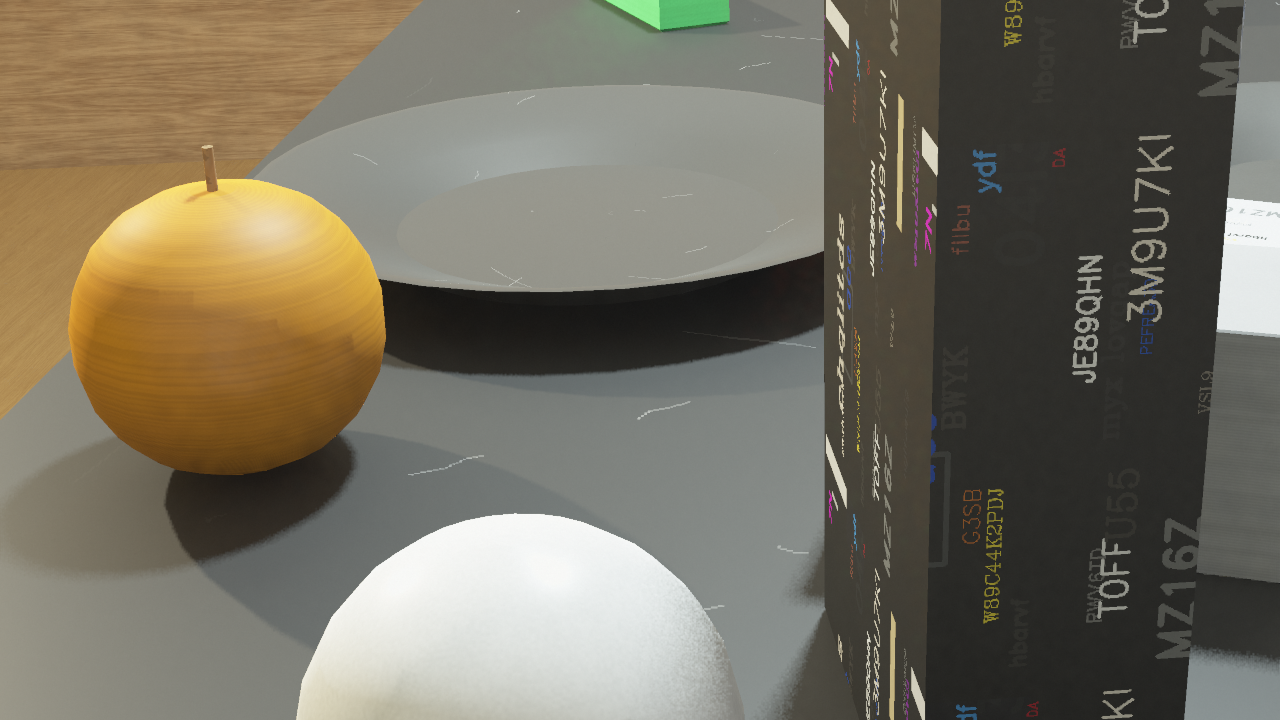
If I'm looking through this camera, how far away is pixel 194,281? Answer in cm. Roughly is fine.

42 centimeters

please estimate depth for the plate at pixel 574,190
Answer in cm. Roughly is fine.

63 centimeters

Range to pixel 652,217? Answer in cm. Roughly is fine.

60 centimeters

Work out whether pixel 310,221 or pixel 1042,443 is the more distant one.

pixel 310,221

